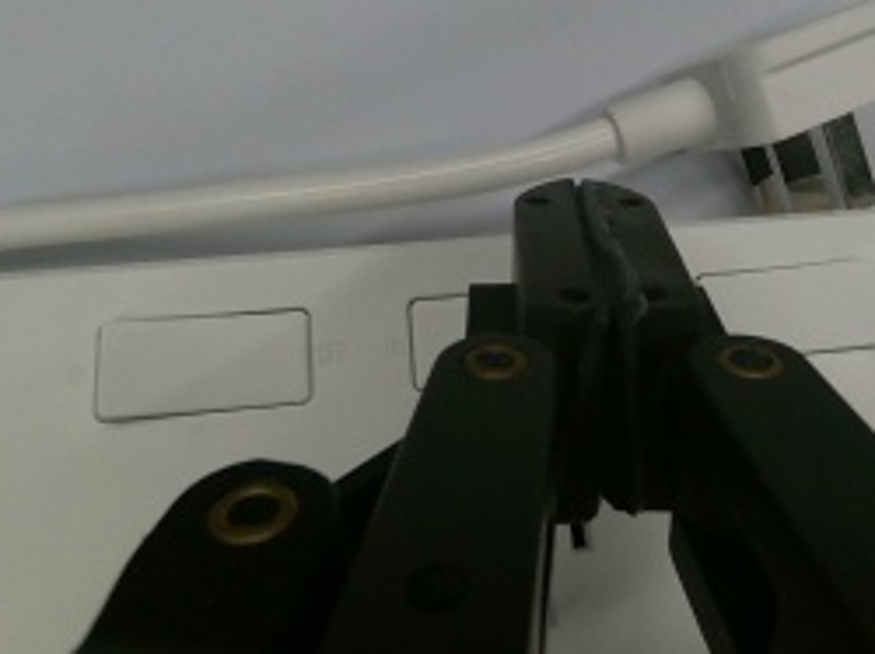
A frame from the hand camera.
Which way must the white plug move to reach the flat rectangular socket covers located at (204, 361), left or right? Left
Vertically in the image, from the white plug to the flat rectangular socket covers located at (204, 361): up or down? Down
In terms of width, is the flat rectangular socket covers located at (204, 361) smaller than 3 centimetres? Yes
